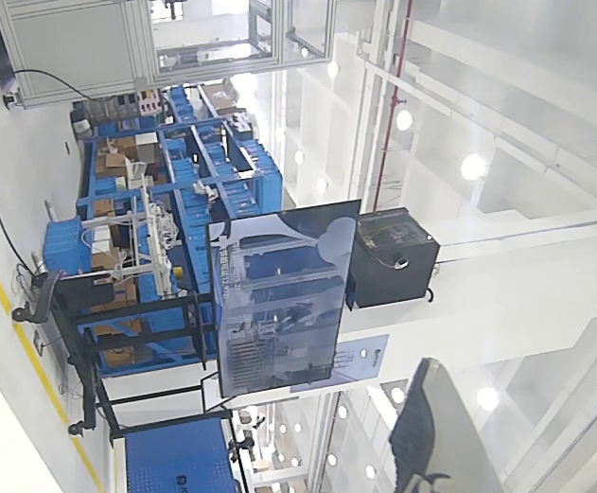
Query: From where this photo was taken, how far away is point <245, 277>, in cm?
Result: approximately 267.9 centimeters
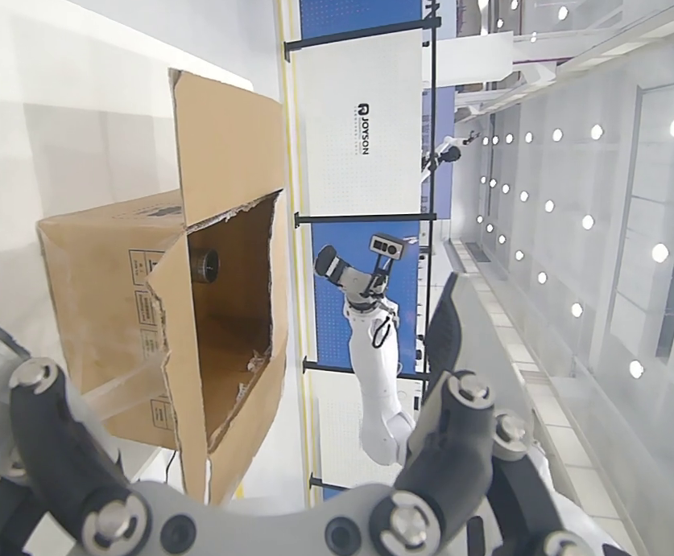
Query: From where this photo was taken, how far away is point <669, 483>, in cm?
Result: approximately 467.6 centimeters
